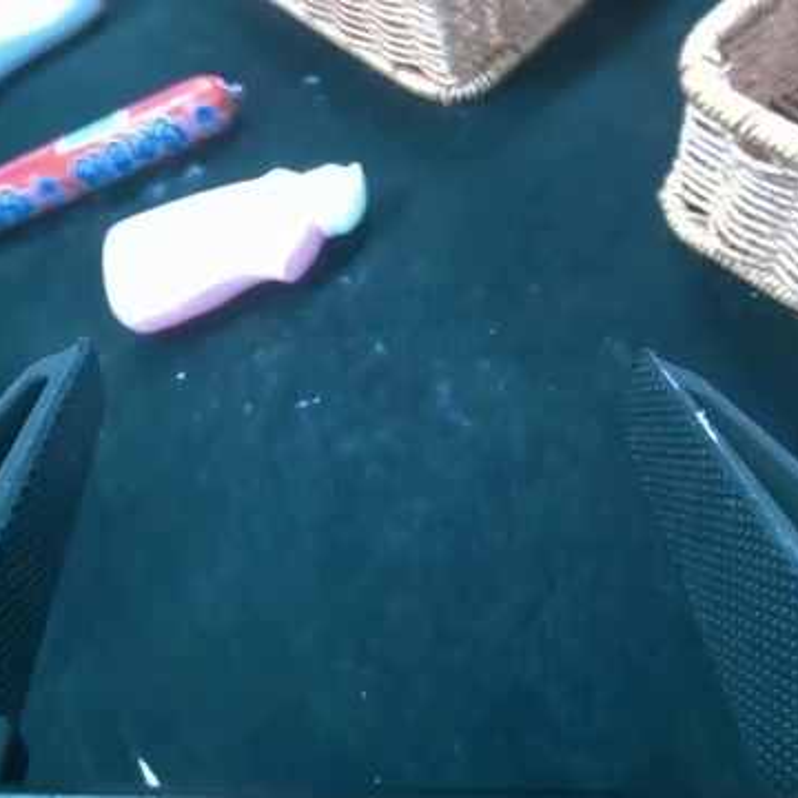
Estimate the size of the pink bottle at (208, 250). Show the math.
True size ≈ 12.1 cm
Endpoints: (105, 289), (367, 191)
Size in pixels = √((367 − 105)² + (289 − 191)²) = 280 px
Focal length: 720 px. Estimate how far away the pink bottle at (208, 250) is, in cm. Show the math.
Depth = focal length × true size / size in pixels = 720 × 12.1 / 280 = 31.1 cm
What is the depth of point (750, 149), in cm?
20.8
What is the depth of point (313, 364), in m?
0.295
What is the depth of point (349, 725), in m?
0.236
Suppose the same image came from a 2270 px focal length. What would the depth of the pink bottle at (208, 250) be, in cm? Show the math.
Depth = focal length × true size / size in pixels = 2270 × 12.1 / 280 = 98.1 cm
